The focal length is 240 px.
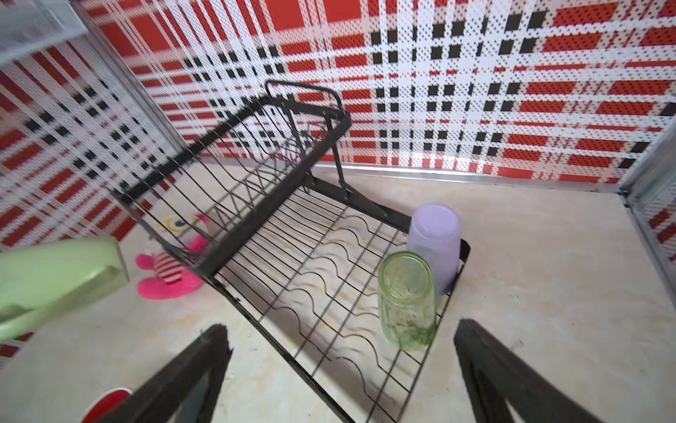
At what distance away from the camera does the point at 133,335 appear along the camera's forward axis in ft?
1.51

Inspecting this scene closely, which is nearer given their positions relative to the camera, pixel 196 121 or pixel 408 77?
pixel 408 77

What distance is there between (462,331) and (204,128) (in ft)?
2.87

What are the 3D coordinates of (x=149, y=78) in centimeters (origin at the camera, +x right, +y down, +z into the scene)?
(-53.6, -34.0, 66.3)

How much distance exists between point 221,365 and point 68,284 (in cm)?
27.0

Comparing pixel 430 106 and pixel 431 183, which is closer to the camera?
pixel 430 106

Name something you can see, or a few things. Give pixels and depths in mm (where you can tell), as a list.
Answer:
- tumbler [435,242]: 301 mm
- tall glass [405,300]

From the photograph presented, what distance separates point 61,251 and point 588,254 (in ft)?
2.43

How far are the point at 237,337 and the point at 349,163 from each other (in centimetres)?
48.8

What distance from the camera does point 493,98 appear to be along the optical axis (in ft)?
1.52

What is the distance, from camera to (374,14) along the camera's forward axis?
41.8cm

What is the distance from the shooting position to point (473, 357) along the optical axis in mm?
87

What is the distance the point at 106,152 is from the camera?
65.2 centimetres

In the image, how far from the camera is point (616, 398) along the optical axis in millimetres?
292

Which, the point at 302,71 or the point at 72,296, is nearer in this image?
the point at 72,296

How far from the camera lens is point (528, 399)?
64mm

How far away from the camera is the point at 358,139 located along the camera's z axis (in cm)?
63.5

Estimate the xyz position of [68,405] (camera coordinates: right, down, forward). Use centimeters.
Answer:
(-46.4, 31.4, 40.4)
